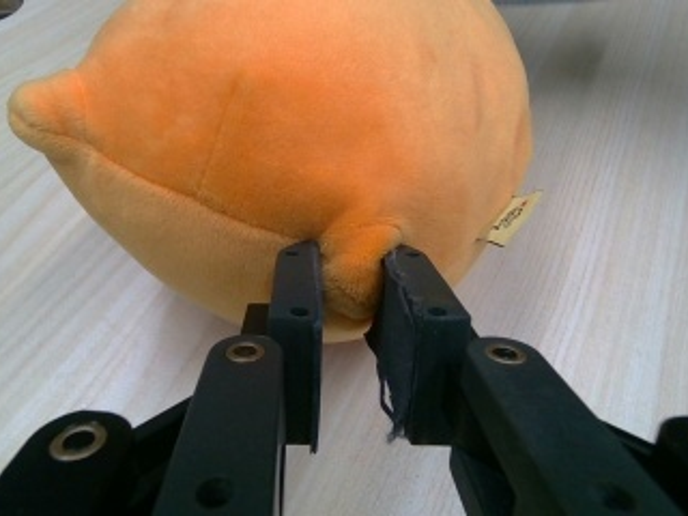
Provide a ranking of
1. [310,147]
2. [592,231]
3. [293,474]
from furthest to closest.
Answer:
[592,231] → [293,474] → [310,147]

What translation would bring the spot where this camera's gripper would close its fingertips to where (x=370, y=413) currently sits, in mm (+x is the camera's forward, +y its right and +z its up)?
(40, 8, -44)

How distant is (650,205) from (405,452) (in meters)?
0.158

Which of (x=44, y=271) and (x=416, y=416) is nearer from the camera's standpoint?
(x=416, y=416)

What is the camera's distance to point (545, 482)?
50 millimetres

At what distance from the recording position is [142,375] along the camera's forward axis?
0.508 feet

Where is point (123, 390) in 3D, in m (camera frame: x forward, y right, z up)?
(0.151, -0.074, -0.045)

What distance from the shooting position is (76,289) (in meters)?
0.171

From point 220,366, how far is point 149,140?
50mm

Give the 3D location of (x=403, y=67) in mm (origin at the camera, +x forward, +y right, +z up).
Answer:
(103, 13, 41)

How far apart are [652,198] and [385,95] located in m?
0.178

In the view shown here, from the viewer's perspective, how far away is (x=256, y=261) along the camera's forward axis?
93mm

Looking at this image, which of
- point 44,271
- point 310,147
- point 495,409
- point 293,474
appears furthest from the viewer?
point 44,271

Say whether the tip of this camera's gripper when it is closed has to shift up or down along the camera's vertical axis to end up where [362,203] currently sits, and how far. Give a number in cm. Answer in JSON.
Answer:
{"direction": "up", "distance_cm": 1.8}

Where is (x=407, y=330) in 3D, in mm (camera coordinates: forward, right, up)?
(75, 10, -11)

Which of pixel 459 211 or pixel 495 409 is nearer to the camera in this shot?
pixel 495 409

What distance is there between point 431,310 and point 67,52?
0.929 ft

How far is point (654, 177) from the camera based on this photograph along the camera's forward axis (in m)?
0.226

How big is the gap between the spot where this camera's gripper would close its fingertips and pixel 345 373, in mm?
58

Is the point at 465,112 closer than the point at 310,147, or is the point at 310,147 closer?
the point at 310,147

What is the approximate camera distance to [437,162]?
9.2 centimetres

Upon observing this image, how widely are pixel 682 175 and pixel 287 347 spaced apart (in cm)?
23.3

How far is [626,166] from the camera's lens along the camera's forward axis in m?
0.229

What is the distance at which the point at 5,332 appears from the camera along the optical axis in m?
0.159

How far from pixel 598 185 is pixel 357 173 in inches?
6.91

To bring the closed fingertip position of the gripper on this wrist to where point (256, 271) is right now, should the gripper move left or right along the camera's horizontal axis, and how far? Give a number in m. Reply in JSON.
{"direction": "left", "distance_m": 0.018}

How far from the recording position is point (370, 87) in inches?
3.52
